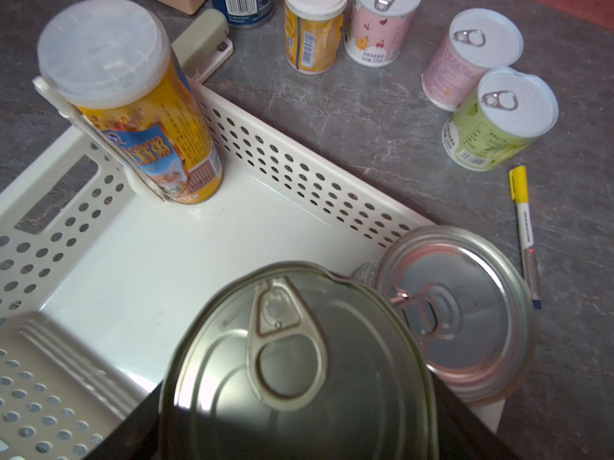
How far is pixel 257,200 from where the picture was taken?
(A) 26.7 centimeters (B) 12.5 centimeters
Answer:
A
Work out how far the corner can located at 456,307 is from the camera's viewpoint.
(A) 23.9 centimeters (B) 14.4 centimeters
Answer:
B
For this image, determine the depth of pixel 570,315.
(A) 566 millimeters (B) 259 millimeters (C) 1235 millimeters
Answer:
B
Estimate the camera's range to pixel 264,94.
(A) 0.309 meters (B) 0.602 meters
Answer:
A
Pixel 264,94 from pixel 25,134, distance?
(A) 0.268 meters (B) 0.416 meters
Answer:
A
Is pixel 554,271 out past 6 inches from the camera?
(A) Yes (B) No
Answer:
A
